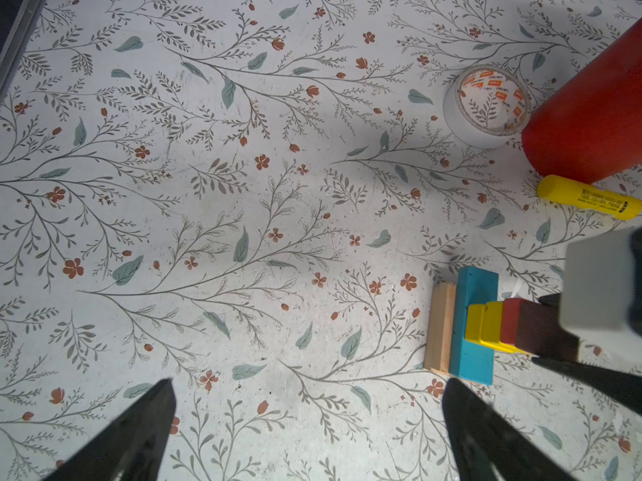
* **which nearer the red cube at pixel (511, 321) vs the surface at (334, 258):** the red cube at pixel (511, 321)
* **the yellow tube at pixel (589, 197) distance from viewpoint:** 0.31 m
* **point-to-point distance the red cube at pixel (511, 321)–the yellow tube at pixel (589, 197):** 0.22 m
* **camera range to the surface at (325, 212):** 0.29 m
* **depth reading for the surface at (114, 369):** 0.24 m
* **range to the surface at (442, 387):** 0.27 m
